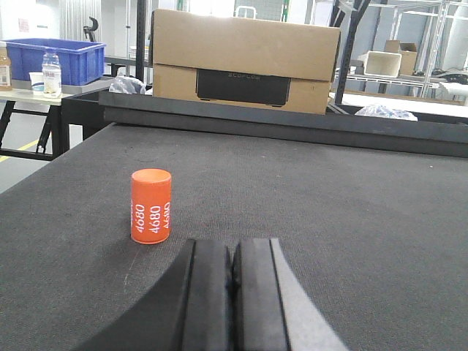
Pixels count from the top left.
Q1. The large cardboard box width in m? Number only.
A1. 0.22

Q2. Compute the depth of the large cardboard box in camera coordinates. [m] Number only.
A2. 0.92

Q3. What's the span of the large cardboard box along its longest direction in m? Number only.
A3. 0.47

